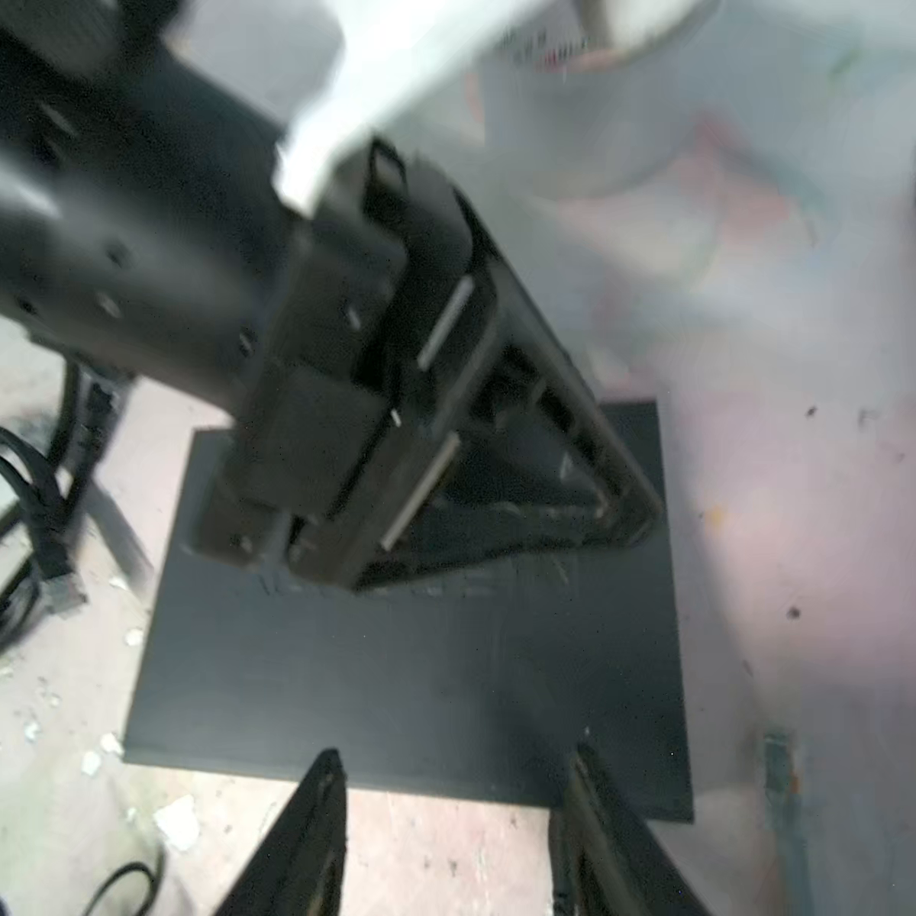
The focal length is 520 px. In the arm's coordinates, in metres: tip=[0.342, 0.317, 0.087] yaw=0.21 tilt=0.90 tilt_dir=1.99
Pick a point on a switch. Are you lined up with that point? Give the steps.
Switch: at (417, 674)
Going straight down, the gripper lands at: (494, 755)
Offset right in the image ≈ -0.022 m
Offset up in the image ≈ 0.020 m
Image right, in the arm's axes = (cos(yaw), sin(yaw)) = (cos(0.21), sin(0.21)) = (0.978, 0.208)
Image up, in the arm's axes = (-sin(yaw), cos(yaw)) = (-0.208, 0.978)
Move = offset right · image right + offset up · image up = -0.022 · (0.978, 0.208) + 0.020 · (-0.208, 0.978) = (-0.026, 0.015) m
New position = tip + move = (0.342, 0.317) + (-0.026, 0.015) = (0.316, 0.332) m
Distance to move = √((-0.026)² + 0.015²) = 0.030 m
Lined up (within 0.02 m)? 0.030 ≥ 0.02, so no
